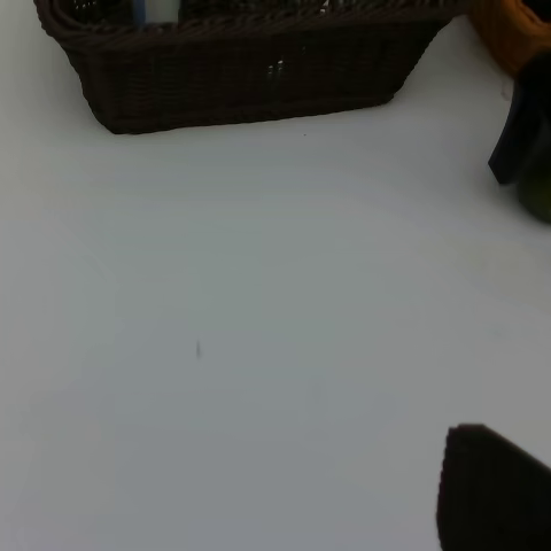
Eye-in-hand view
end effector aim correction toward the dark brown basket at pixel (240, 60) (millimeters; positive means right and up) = 31, 26
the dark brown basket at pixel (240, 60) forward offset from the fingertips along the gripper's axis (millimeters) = 400
